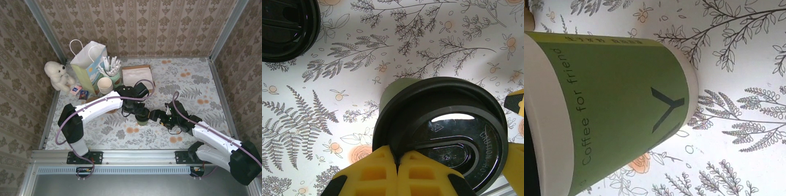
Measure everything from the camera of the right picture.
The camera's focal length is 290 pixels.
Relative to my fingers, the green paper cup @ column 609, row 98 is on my left.
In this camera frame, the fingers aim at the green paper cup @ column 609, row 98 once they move up.
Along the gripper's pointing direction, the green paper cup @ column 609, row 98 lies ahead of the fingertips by 3.3 cm.
